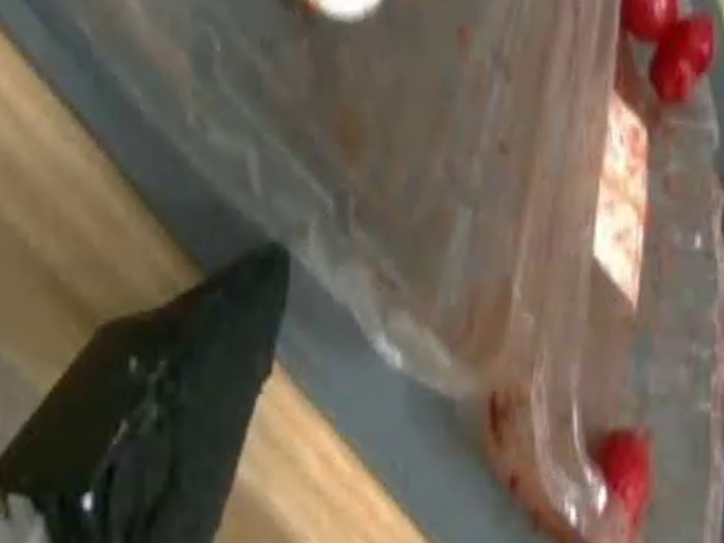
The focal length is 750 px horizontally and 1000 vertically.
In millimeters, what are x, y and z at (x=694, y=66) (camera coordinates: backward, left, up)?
(-260, -123, 58)

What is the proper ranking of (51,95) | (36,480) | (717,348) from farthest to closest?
(717,348) → (51,95) → (36,480)

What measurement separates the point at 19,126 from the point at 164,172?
20mm

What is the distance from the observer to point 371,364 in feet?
0.48

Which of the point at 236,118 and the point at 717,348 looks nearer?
the point at 236,118

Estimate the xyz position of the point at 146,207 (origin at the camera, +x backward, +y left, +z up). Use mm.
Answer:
(-115, 30, 7)

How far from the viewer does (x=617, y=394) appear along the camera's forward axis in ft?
0.67

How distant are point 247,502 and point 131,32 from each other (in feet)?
0.18

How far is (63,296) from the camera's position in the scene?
0.11 m

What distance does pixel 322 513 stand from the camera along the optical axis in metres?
0.13

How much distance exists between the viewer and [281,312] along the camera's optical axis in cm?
12.5

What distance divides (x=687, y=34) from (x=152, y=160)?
212mm

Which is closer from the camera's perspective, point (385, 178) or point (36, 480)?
point (36, 480)

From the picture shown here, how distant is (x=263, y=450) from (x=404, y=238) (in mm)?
45

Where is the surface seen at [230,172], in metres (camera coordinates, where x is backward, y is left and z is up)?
(-0.127, 0.020, 0.012)

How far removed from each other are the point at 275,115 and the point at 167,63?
2.1 centimetres

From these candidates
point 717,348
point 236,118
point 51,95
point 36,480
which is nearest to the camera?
point 36,480

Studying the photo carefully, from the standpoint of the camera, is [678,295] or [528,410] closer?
[528,410]

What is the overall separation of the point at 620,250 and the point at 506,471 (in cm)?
7.7

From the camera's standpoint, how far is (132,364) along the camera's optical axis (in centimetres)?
9.5

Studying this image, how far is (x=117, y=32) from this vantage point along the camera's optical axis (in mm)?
115

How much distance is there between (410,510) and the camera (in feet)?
0.48

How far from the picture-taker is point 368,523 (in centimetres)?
13.9
